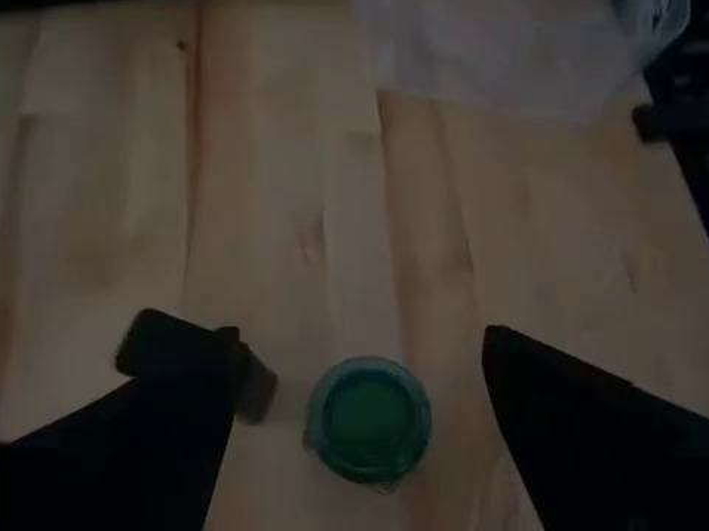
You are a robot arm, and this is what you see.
**How much is the width of the green-lidded jar seen at (370, 407) in millimetres? Don't use digits.**
Forty-four millimetres

